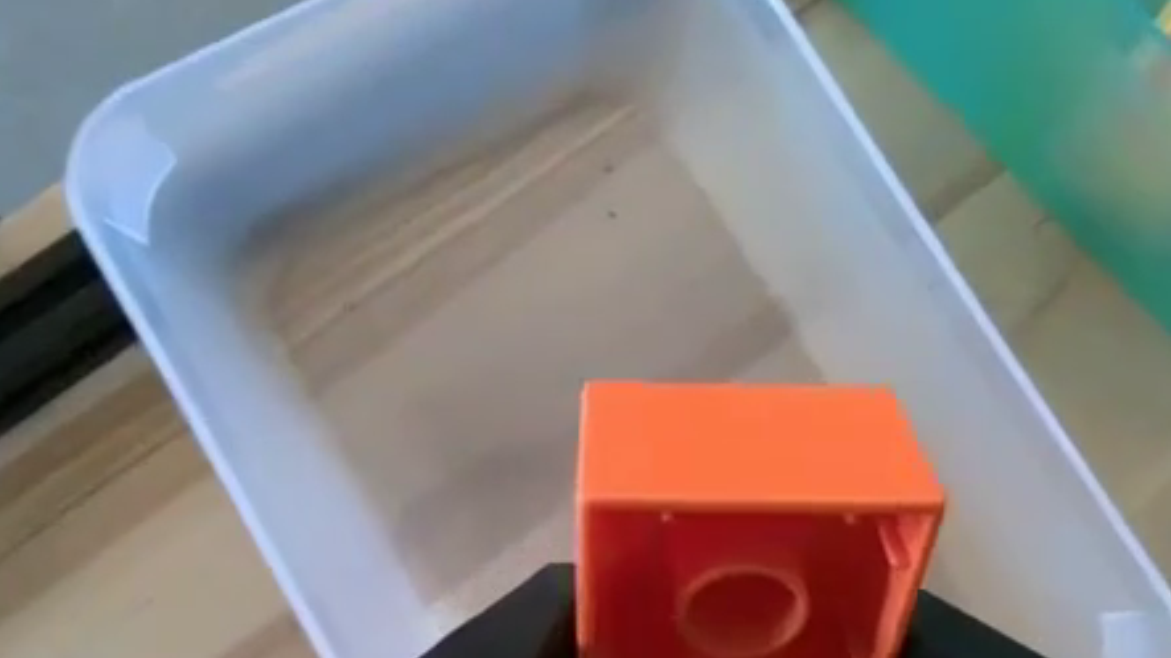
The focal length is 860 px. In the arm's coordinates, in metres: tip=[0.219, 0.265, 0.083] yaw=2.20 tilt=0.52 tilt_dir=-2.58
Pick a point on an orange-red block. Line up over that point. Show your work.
Orange-red block: at (757, 487)
Where the gripper would land: (726, 609)
Error right in the picture: about -0.002 m
Error up in the picture: about 0.011 m
Picture right, in the arm's axes = (cos(yaw), sin(yaw)) = (cos(2.20), sin(2.20)) = (-0.589, 0.808)
Picture up, in the arm's axes = (-sin(yaw), cos(yaw)) = (-0.808, -0.589)
Move = error right * picture right + error up * picture up = -0.002 * (-0.589, 0.808) + 0.011 * (-0.808, -0.589) = (-0.008, -0.008) m
Goal = tip + move = (0.219, 0.265) + (-0.008, -0.008) = (0.211, 0.257) m
Length of the move = sqrt((-0.008)^2 + (-0.008)^2) = 0.011 m
Lined up before the move (within 0.02 m)? 0.011 < 0.02, so yes
